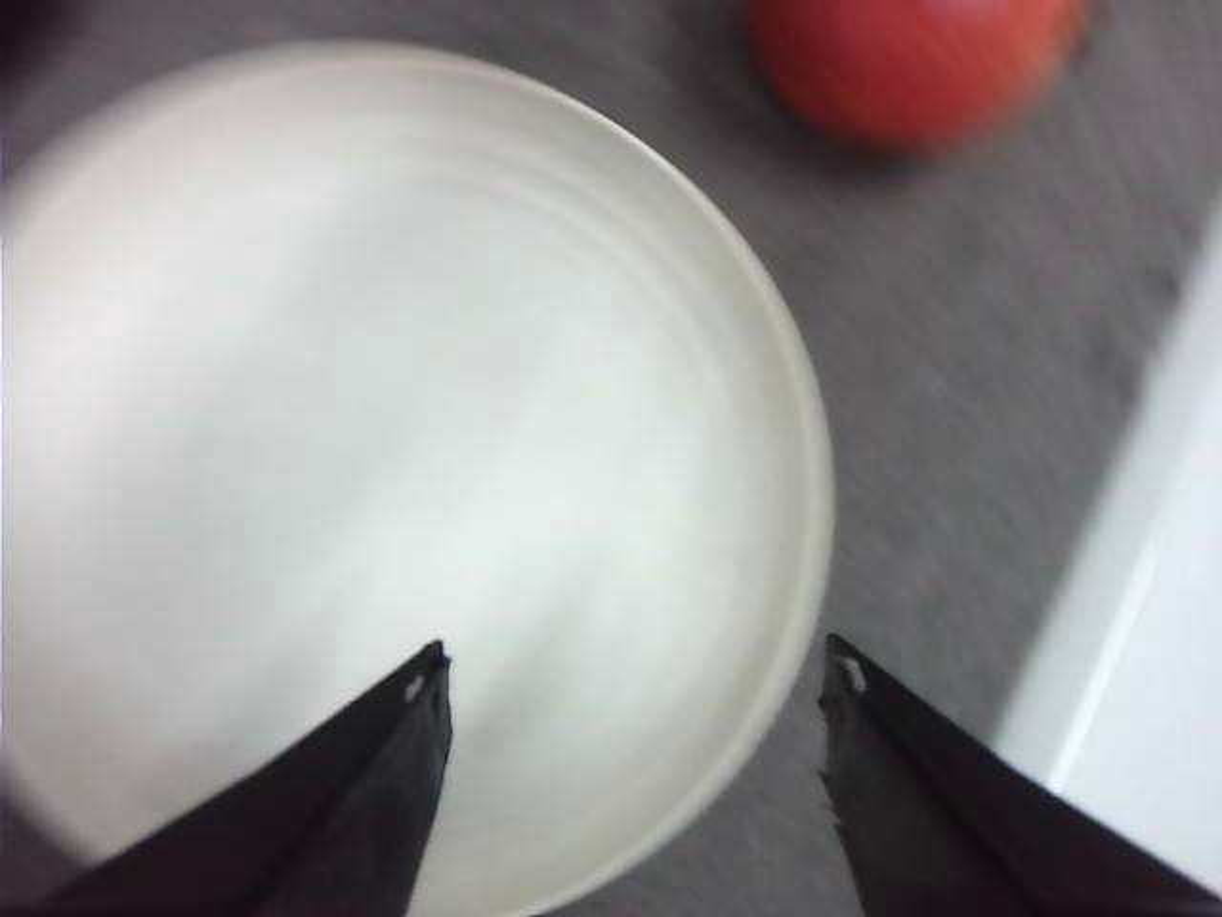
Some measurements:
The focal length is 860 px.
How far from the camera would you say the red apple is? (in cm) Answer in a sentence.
Measured from the camera, the red apple is 21 centimetres away.
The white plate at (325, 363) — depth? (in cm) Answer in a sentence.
Relative to the camera, the white plate at (325, 363) sits at a depth of 23 centimetres.
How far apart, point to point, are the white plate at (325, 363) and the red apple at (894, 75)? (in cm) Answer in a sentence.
Taking depth into account, the white plate at (325, 363) and the red apple at (894, 75) are 16 centimetres apart.
